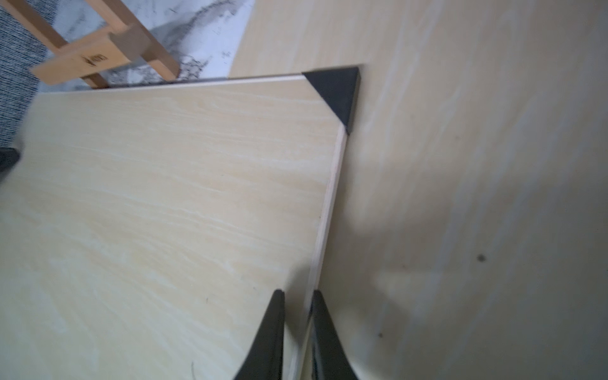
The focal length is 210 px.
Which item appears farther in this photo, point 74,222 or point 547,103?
point 74,222

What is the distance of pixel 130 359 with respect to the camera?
0.13m

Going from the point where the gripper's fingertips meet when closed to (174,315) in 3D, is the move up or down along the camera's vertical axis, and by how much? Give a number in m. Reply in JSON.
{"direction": "down", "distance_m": 0.019}

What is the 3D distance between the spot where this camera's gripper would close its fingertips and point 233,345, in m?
0.04

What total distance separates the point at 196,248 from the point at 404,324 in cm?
11.3

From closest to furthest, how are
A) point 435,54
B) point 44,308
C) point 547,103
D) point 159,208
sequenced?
point 547,103 < point 435,54 < point 159,208 < point 44,308

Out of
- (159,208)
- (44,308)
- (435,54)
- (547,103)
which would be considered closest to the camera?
(547,103)

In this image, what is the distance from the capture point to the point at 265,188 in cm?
11.6

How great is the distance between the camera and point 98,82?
0.806ft

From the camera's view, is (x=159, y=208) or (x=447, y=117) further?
(x=159, y=208)

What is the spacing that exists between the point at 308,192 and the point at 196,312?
0.282ft

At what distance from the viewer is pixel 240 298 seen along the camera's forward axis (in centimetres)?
10.8

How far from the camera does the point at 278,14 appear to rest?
6.20 inches

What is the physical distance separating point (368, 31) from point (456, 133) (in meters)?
0.07

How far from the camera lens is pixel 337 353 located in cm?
6.3

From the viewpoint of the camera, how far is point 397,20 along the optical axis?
0.12 meters

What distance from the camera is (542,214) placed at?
0.08 m

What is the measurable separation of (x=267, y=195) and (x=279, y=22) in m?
0.12

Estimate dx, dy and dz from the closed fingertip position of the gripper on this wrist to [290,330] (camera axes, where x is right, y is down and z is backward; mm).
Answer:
(-3, 11, 0)

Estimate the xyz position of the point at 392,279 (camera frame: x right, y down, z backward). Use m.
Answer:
(0.045, 0.041, -0.098)

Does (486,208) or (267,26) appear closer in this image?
(486,208)

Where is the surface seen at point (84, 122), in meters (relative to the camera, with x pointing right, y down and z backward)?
(-0.219, -0.059, -0.219)

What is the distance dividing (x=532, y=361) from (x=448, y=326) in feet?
0.09

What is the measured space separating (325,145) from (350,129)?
17mm

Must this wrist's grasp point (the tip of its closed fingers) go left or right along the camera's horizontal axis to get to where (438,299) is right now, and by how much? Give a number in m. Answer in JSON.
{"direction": "right", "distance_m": 0.059}

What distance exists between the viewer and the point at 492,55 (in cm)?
9.3

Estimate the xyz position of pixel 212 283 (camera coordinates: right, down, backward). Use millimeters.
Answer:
(-46, 50, -115)
